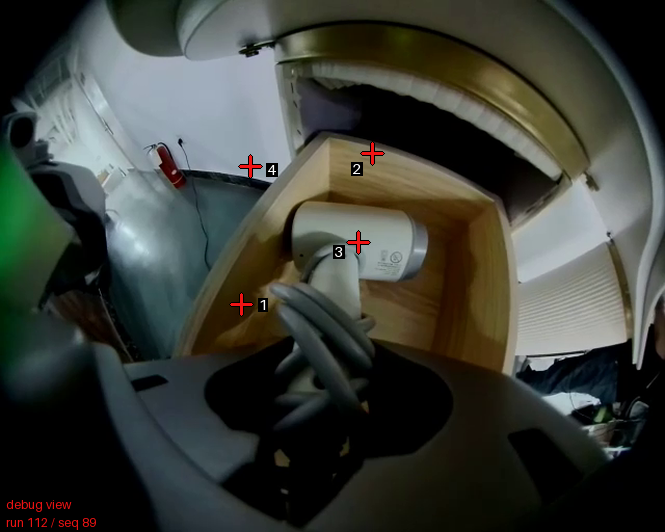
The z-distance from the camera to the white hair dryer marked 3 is 115 mm.
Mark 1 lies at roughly 110 mm from the camera.
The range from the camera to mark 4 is 813 mm.
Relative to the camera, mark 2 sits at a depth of 143 mm.
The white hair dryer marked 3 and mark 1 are 102 mm apart.
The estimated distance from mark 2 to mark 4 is 984 mm.
